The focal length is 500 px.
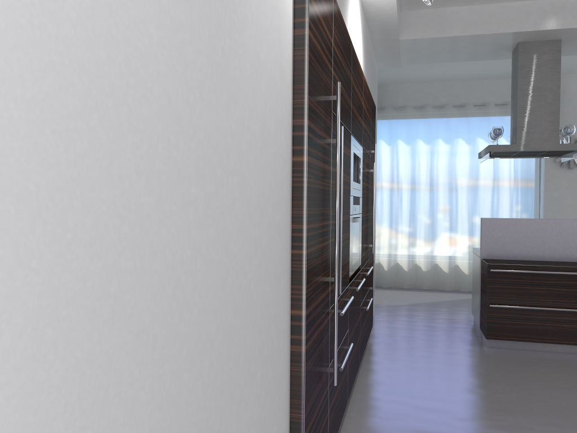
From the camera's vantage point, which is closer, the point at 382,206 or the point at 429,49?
the point at 429,49

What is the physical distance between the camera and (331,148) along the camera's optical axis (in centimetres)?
251

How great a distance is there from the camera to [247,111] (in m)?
1.43

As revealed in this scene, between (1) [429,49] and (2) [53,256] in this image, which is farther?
(1) [429,49]

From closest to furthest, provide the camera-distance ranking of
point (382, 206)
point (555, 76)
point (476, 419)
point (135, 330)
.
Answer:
point (135, 330)
point (476, 419)
point (555, 76)
point (382, 206)

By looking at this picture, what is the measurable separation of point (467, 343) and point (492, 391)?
139cm

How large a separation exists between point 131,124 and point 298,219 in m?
1.18

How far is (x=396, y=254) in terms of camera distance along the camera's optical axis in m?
8.60

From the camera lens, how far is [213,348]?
121 centimetres

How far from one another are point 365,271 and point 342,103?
2.04 m

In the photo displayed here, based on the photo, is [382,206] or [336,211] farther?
[382,206]

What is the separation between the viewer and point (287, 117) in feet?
6.16

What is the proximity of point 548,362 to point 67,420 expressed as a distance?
4.84 meters

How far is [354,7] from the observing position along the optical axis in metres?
3.91

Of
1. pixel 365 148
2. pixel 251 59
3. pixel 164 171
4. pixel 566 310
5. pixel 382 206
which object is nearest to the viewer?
pixel 164 171

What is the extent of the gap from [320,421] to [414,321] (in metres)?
4.12

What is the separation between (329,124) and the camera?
246 centimetres

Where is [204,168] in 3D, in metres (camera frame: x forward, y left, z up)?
(1.14, 0.19, 0.11)

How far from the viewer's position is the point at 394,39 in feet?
17.5

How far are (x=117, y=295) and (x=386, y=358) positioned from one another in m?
4.20

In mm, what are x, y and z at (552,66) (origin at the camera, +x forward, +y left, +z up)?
(5311, -2806, 1596)

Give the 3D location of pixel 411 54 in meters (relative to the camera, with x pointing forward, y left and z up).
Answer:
(5.88, -1.45, 1.90)

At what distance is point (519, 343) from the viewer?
5.00 m
